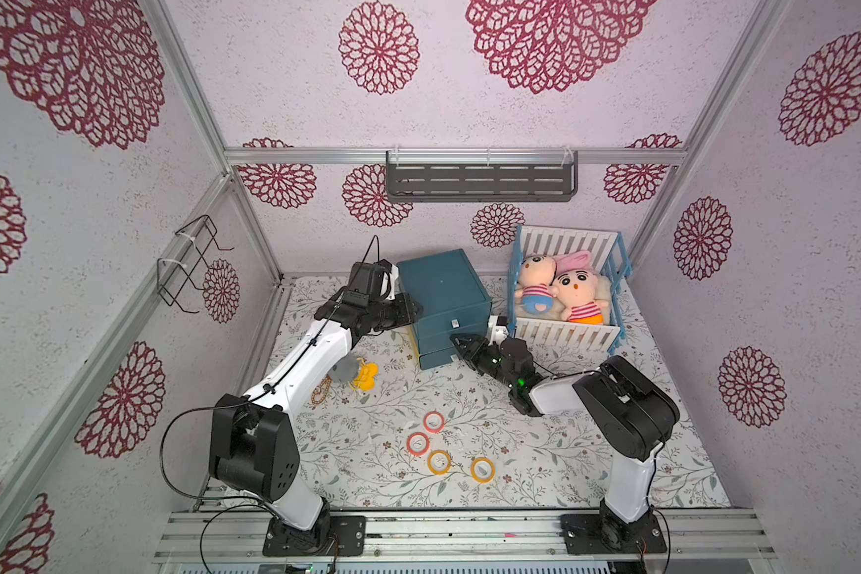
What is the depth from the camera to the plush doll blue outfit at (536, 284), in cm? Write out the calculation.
Physical size: about 17.3 cm
Edges: (533, 313), (538, 255)
Size in pixels = sqrt((538 - 533)^2 + (313 - 255)^2) = 58 px
Focal length: about 370 px
Distance = focal length * physical size / size in pixels = 370 * 17.3 / 58 = 110.4 cm
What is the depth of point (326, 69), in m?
0.814
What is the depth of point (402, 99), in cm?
86.1
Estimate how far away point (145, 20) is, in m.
0.713
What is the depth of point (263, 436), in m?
0.435
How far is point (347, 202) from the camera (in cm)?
107.6
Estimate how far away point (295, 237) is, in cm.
116.2
